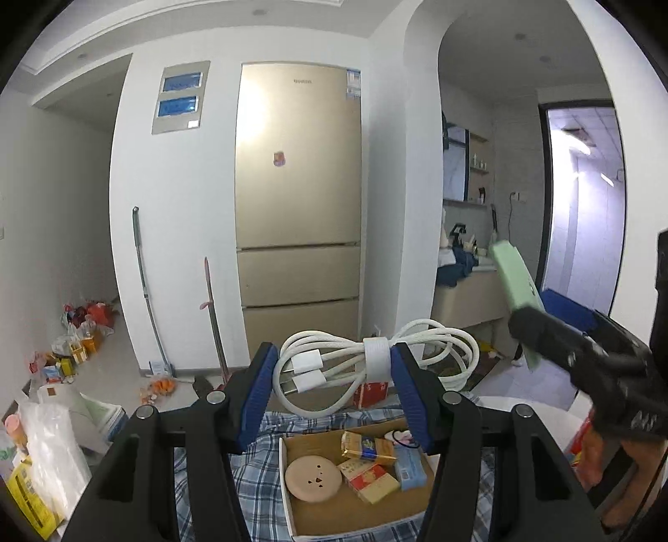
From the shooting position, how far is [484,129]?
5.401 ft

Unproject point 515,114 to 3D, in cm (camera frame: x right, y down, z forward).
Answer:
(153.3, -141.1, 140.0)

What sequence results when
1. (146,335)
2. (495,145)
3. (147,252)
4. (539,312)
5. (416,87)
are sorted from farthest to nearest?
(495,145)
(146,335)
(147,252)
(416,87)
(539,312)

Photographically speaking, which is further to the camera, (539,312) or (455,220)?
(455,220)

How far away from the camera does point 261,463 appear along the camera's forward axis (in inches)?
13.30

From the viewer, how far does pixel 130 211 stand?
119.1cm

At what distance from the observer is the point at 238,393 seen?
79 millimetres

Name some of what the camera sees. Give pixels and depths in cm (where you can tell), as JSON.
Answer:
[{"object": "mop", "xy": [146, 292], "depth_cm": 134.2}, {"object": "gold fridge", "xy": [298, 209], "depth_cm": 99.8}, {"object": "blue plaid cloth", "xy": [250, 471], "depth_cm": 31.4}, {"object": "pouch", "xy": [513, 279], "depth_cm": 10.9}, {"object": "broom", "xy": [213, 317], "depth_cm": 120.3}, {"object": "coiled white cable", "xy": [367, 363]}]

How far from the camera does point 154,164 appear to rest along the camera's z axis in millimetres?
1165

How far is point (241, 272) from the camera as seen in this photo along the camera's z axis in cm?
101.0

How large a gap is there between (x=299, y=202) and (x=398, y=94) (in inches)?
33.82

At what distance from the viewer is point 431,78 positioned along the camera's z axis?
1022mm

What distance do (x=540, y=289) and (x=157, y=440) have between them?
225.4 cm

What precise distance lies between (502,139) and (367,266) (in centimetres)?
168.9

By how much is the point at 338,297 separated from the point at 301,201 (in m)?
0.454

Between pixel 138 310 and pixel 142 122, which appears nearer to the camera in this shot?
pixel 142 122

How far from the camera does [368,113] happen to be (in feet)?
4.721

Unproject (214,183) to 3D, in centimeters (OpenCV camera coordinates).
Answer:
(-70.3, -57.8, 132.1)
